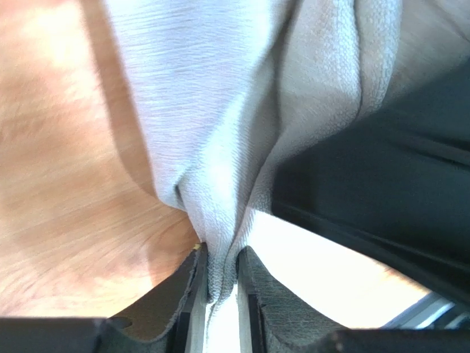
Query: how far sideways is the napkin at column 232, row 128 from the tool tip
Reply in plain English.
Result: 0.3 centimeters right to line up with the napkin at column 232, row 128.
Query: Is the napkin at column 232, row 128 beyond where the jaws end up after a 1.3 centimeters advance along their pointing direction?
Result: yes
